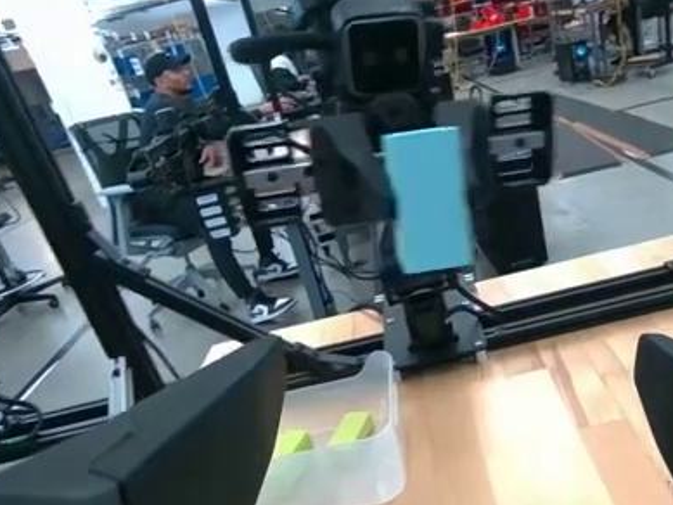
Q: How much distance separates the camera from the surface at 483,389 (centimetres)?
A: Depth: 60 cm.
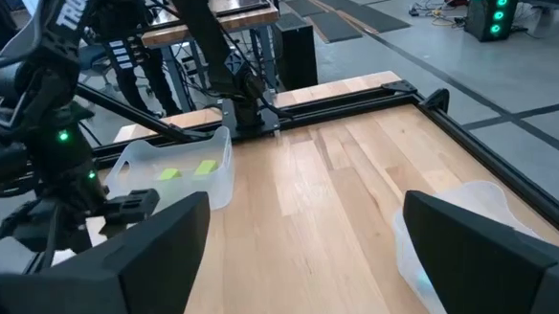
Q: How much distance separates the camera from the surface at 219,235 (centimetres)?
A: Depth: 46 cm.
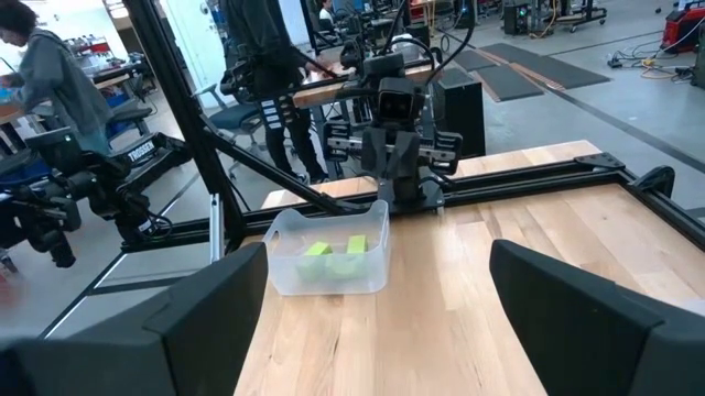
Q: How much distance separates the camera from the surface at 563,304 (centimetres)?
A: Depth: 8 cm.
